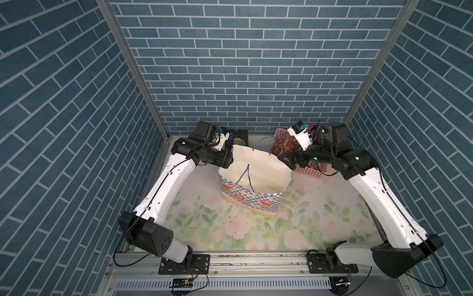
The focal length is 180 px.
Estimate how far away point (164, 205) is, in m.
0.440
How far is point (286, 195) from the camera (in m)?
0.959
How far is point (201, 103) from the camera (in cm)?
108.9
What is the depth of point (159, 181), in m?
0.459
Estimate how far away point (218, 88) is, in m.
1.012
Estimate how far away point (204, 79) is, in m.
0.966
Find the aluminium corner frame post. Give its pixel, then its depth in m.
(139, 72), 0.920 m
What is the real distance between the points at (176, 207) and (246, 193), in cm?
40.6
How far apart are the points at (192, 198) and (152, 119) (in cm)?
56.0
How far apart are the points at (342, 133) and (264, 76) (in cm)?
59.5
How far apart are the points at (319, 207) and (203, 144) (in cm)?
69.8
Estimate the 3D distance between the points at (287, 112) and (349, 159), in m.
0.725
